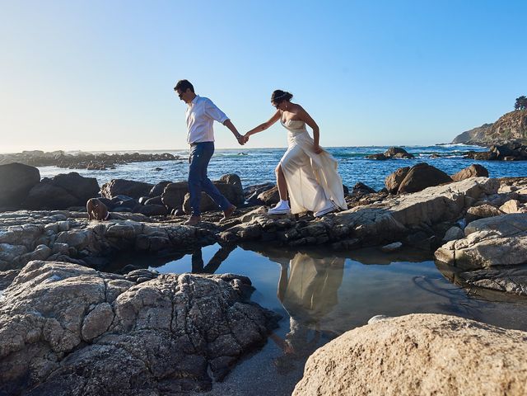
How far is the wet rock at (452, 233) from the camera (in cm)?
508.6
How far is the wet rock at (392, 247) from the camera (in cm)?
504.5
